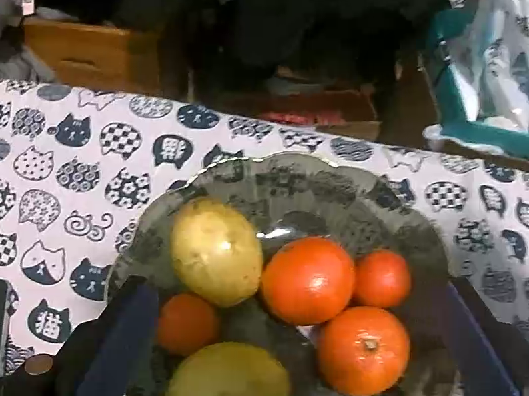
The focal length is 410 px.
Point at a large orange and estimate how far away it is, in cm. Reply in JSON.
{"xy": [307, 283], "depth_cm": 25.4}
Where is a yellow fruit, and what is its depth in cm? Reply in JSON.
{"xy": [229, 391], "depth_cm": 20.3}
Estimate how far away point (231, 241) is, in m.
0.27
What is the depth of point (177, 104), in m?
0.38
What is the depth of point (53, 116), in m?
0.35
